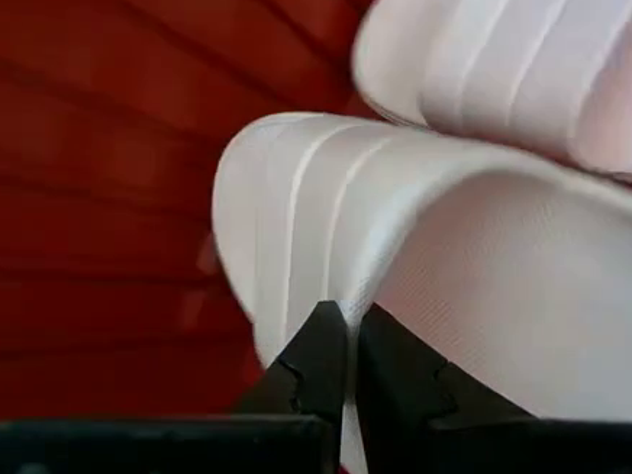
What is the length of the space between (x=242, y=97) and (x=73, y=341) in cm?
12.5

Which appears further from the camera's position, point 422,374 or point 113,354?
point 113,354

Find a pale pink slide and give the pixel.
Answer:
(445, 265)

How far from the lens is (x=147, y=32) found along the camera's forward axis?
163mm

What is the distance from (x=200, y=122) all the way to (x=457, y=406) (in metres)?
0.166

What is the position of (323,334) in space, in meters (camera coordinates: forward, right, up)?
(0.083, 0.001, -0.017)

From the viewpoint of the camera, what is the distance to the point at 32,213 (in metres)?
0.157

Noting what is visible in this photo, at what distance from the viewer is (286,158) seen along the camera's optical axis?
161 millimetres

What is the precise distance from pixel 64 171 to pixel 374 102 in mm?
158

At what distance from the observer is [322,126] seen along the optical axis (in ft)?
0.537

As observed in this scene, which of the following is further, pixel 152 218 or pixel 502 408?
pixel 152 218

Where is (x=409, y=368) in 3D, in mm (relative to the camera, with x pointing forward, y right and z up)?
(72, 14, -20)

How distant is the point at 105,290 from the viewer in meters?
0.191

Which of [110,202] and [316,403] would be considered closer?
[316,403]

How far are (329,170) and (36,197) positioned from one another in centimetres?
10.1

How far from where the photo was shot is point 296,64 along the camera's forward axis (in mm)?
226

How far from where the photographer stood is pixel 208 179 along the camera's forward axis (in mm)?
211

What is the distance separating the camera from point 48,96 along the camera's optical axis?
146 mm
